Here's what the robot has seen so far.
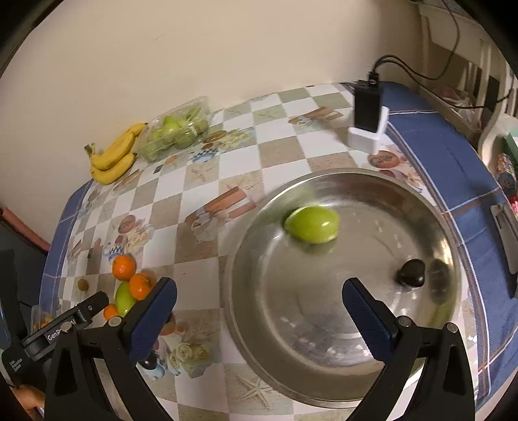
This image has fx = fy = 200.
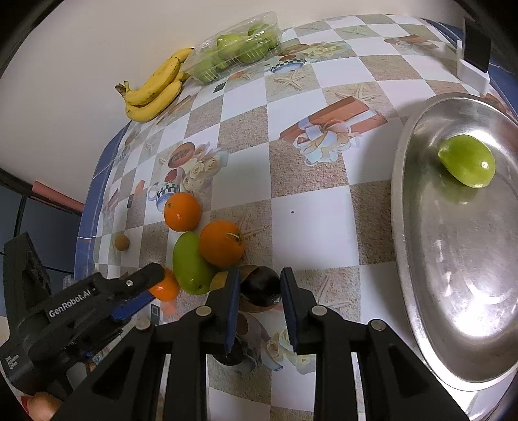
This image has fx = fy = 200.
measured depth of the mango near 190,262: 15.1 centimeters
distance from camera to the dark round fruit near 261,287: 11.8 centimeters
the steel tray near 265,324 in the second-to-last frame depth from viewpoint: 17.2 centimeters
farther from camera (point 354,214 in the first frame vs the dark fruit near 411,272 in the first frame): point 354,214 in the first frame
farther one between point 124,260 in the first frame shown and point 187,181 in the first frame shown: point 187,181 in the first frame shown
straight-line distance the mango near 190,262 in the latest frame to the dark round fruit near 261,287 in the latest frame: 6.6 centimeters
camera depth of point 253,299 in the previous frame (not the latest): 18.4 centimeters
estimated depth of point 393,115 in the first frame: 27.2 centimeters
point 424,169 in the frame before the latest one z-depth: 20.4 centimeters
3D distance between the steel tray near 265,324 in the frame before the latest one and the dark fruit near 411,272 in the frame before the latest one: 14.8 centimeters
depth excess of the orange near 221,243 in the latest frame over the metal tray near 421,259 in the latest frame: 4.9 centimeters
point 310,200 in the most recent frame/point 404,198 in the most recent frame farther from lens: point 310,200 in the most recent frame
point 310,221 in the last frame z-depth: 14.8 centimeters
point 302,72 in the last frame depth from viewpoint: 19.2 centimeters
